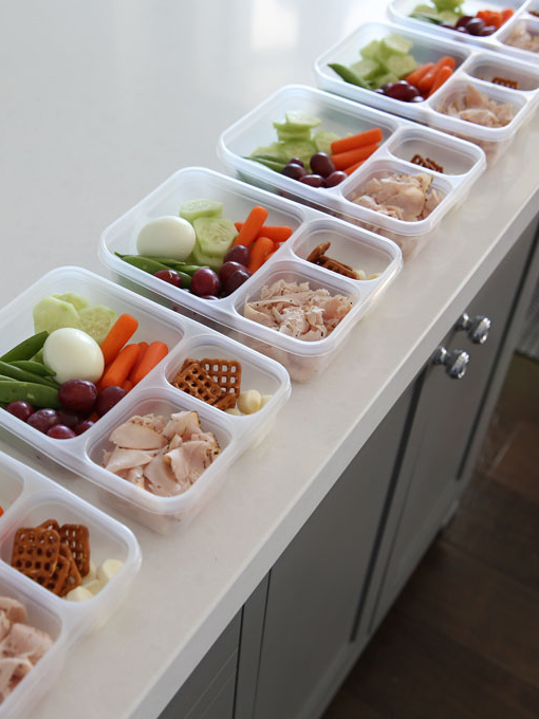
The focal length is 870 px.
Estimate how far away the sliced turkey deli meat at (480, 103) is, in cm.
117.6
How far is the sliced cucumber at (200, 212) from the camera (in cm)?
101.7
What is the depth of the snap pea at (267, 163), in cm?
110.4
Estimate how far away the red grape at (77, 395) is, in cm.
82.8
